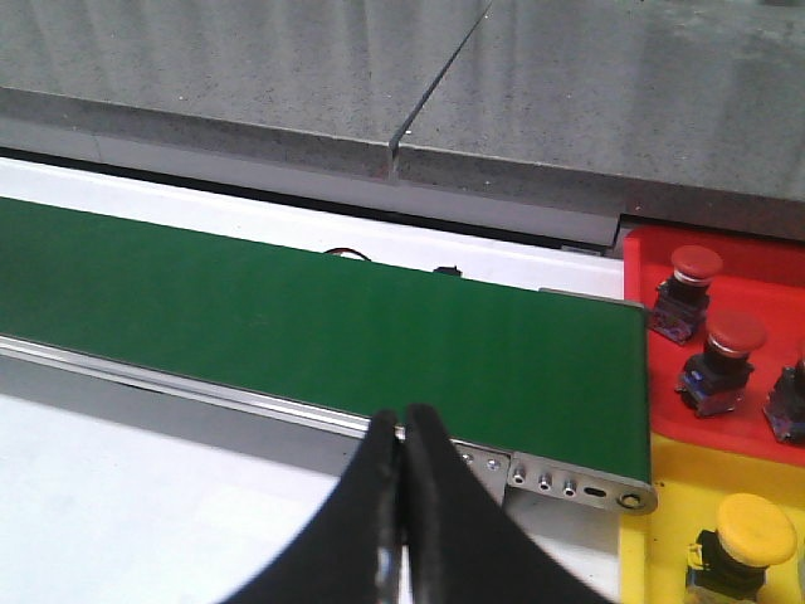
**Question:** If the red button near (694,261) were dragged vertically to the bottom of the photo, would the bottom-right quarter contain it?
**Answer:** yes

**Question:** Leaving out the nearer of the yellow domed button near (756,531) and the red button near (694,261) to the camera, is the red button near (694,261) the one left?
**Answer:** yes

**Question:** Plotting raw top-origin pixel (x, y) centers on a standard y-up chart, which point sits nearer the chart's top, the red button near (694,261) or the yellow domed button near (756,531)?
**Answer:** the yellow domed button

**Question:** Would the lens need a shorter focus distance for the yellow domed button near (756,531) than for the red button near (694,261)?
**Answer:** yes

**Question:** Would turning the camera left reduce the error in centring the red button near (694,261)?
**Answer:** no

